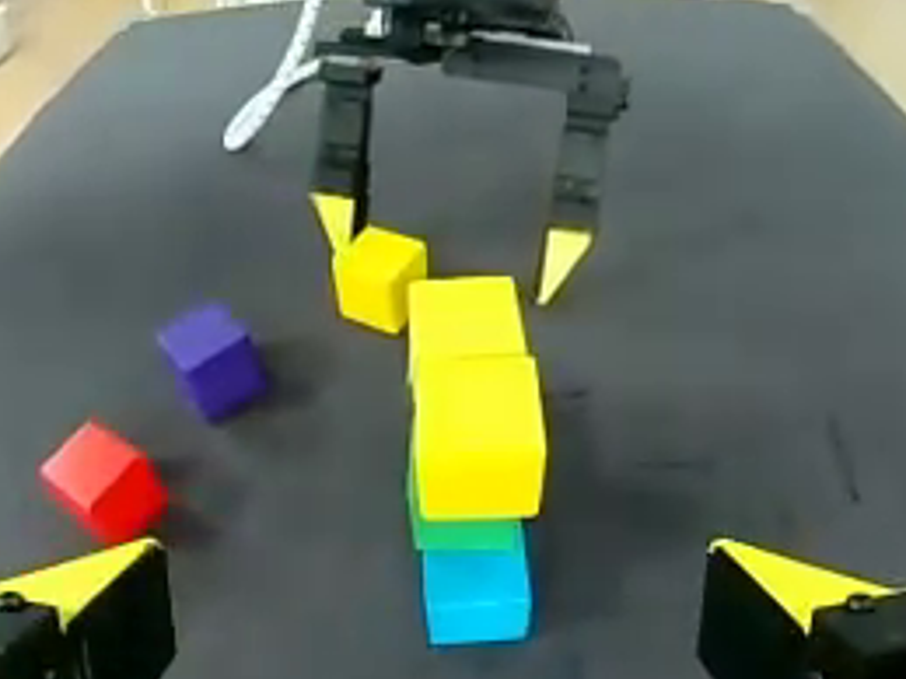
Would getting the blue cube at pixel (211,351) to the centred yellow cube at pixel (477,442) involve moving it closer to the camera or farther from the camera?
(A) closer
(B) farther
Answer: A
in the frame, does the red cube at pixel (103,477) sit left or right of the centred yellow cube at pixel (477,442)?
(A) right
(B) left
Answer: B
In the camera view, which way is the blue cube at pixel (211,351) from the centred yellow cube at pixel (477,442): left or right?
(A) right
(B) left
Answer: B
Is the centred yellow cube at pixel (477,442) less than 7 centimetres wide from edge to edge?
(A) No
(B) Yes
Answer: B
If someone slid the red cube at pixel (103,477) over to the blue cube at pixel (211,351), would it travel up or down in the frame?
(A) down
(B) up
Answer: B
